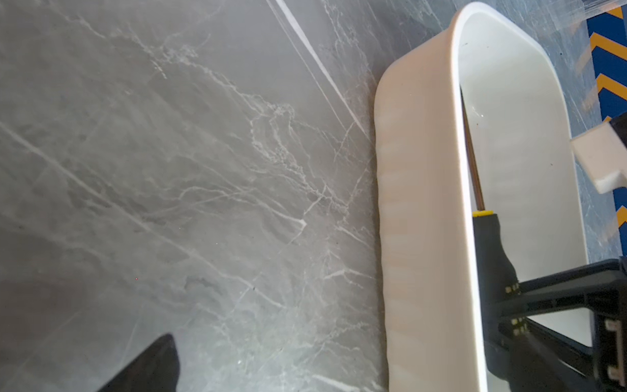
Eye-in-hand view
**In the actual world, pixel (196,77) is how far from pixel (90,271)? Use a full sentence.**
Taking depth into account, pixel (196,77) and pixel (90,271) are 0.076 m apart.

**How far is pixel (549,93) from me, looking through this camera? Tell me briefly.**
Pixel (549,93) lies at roughly 0.228 m from the camera.

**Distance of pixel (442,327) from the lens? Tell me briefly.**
Pixel (442,327) is at a depth of 0.150 m.

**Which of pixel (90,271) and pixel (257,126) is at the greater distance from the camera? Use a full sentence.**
Comparing how far pixel (90,271) and pixel (257,126) are from the camera, the farther is pixel (257,126).

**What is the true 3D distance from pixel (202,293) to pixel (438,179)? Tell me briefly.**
As the crow flies, pixel (202,293) to pixel (438,179) is 0.108 m.

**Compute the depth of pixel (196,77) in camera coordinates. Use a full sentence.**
The estimated depth of pixel (196,77) from the camera is 0.145 m.

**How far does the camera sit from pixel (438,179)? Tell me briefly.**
Judging by eye, pixel (438,179) is 0.151 m from the camera.

